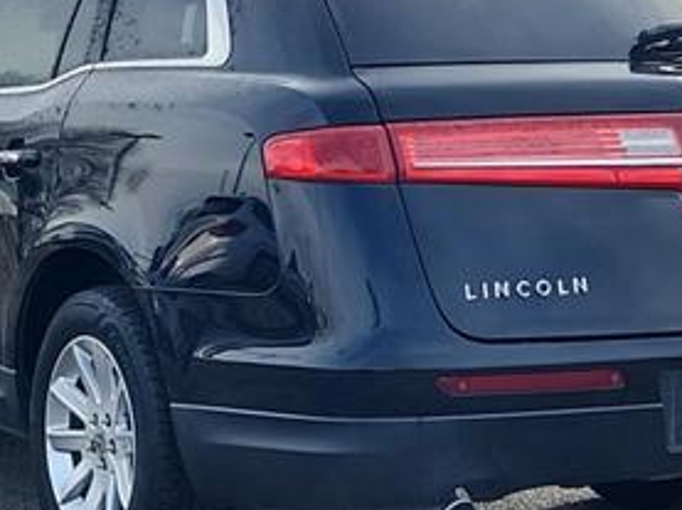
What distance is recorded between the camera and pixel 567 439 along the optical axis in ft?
12.1

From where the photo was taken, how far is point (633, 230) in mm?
3764

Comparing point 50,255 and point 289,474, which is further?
point 50,255

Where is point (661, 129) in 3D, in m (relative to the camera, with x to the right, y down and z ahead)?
(0.71, -0.28, 3.84)

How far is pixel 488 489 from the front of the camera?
12.1ft

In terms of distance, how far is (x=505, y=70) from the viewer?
3901 mm

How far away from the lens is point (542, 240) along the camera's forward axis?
3.70m

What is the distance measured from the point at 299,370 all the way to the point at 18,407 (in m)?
1.34

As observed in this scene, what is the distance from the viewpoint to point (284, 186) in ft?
12.3

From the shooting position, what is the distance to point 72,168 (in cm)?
441

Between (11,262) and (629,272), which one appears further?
(11,262)

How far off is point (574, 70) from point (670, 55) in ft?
1.01

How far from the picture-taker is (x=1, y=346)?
476cm

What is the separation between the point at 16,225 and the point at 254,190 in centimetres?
108

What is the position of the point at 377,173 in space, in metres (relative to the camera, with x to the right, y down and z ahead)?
(0.08, -0.17, 3.67)

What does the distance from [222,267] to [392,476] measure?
62 centimetres

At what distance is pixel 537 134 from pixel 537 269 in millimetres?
301

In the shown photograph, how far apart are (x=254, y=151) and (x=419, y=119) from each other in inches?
15.0

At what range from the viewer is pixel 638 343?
373 centimetres

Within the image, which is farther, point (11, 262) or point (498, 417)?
point (11, 262)

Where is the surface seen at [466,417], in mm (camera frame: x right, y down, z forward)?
(263, 340, 3612)
